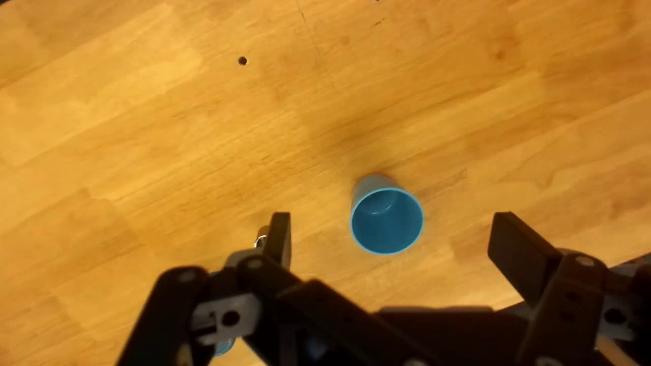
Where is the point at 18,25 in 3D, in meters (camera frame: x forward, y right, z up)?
(0.397, -0.327, 0.170)

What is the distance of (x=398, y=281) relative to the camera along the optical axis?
0.506m

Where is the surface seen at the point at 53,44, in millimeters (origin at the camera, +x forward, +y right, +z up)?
(403, -294, 151)

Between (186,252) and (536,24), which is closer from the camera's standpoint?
(536,24)

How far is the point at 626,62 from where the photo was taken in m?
0.414

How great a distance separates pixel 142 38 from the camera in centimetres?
40.2

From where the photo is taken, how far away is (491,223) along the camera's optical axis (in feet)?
1.569

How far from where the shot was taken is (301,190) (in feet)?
1.514

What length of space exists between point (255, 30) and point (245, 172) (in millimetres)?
161

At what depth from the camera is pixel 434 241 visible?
0.486 meters

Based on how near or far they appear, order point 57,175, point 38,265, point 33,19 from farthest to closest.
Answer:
point 38,265, point 57,175, point 33,19

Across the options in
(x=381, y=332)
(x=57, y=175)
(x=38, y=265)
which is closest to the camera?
(x=381, y=332)

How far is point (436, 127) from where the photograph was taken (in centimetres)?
43.7

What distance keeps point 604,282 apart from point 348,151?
0.350 metres

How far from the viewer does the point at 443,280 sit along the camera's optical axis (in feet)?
1.659

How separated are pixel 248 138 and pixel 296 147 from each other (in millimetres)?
57

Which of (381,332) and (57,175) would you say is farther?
(57,175)

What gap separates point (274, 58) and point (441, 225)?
0.948 feet

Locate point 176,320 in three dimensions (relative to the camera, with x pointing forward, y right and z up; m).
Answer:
(0.088, -0.035, -0.032)

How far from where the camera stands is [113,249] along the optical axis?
19.12 inches

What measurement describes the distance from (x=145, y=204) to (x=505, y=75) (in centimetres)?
45.3

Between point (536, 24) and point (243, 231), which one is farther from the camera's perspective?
point (243, 231)

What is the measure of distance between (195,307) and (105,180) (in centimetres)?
43.1
